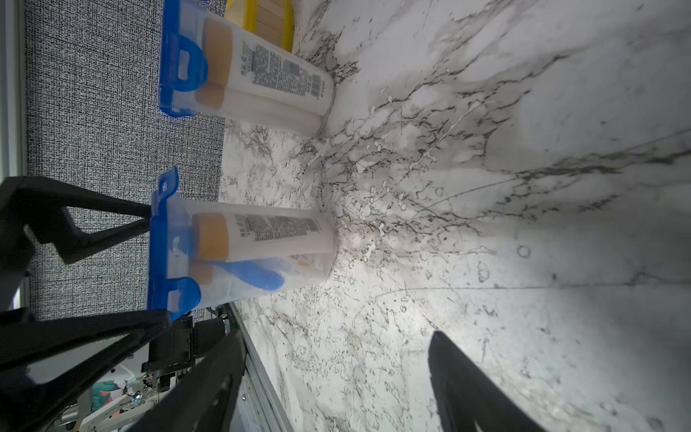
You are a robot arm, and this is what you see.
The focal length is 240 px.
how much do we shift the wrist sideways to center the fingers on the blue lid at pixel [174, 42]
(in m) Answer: left: 0.112
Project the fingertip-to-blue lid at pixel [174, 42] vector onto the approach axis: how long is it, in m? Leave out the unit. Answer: 0.129
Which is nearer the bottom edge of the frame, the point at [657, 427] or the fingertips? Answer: the point at [657, 427]
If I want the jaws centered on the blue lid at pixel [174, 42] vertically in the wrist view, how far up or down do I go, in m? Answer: up: 0.109
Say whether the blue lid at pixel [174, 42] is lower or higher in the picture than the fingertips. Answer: higher
